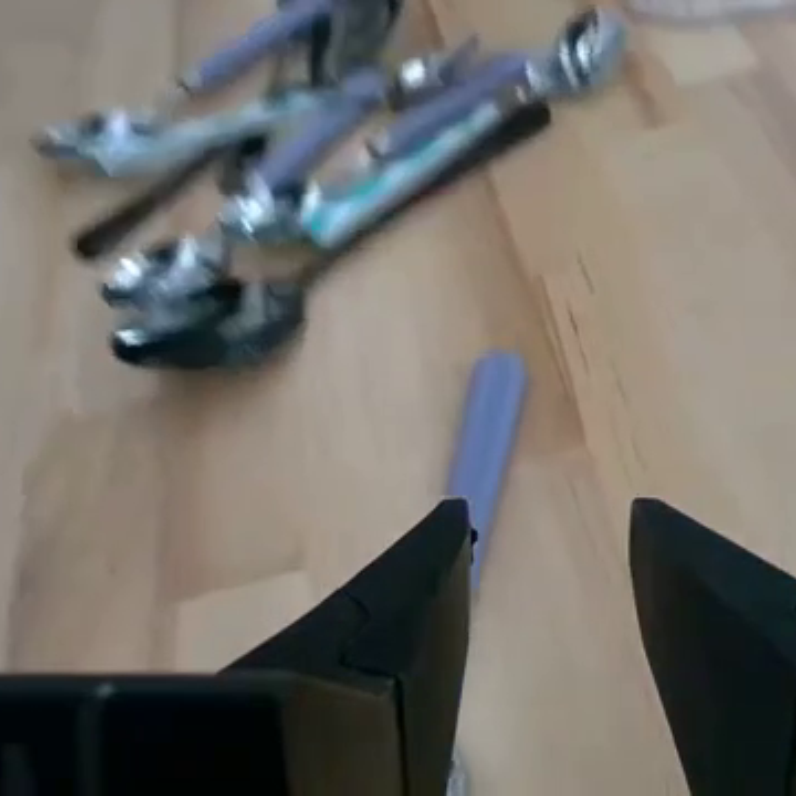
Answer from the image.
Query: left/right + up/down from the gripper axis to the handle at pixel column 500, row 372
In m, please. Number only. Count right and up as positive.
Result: -0.008, -0.021
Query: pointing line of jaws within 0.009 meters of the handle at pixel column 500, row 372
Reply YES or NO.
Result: NO
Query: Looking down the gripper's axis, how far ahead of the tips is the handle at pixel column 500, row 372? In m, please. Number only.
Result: 0.136
